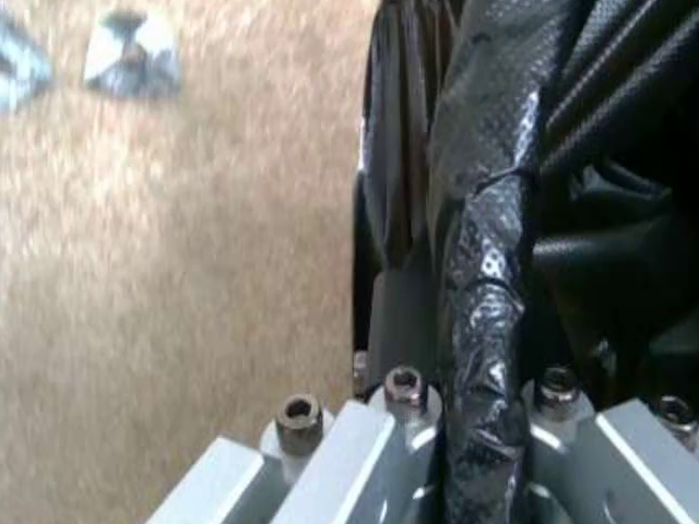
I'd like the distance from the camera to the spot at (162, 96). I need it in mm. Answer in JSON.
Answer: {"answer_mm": 377}
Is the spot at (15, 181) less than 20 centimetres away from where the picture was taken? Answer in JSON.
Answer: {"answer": false}
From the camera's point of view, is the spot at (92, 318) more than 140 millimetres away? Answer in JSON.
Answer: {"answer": true}
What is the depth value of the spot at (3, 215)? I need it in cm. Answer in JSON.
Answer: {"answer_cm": 33.4}
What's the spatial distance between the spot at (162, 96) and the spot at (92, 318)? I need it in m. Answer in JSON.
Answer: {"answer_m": 0.123}
